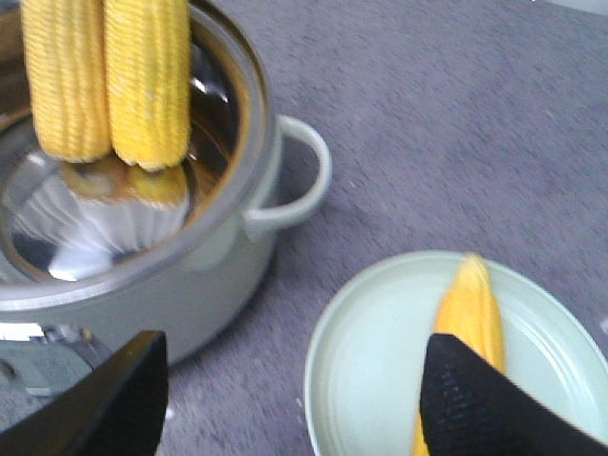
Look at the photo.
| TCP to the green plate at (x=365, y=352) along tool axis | 212mm |
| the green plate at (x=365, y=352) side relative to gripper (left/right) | right |
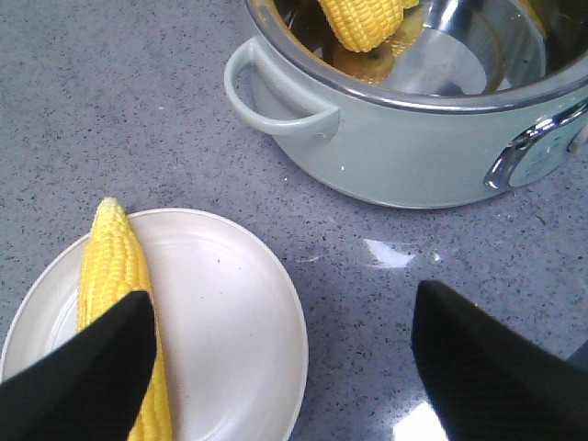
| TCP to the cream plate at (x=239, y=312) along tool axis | 166mm |
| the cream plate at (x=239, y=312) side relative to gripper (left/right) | left |
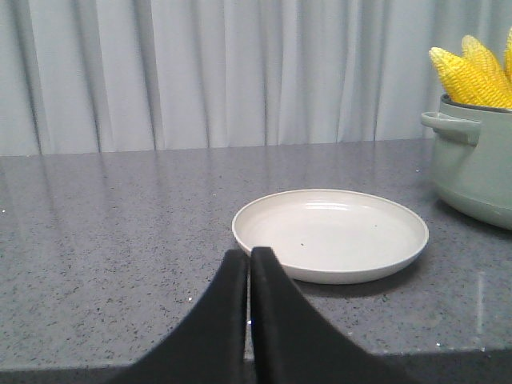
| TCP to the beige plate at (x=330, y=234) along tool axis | 276mm |
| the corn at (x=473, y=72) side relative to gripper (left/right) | right |
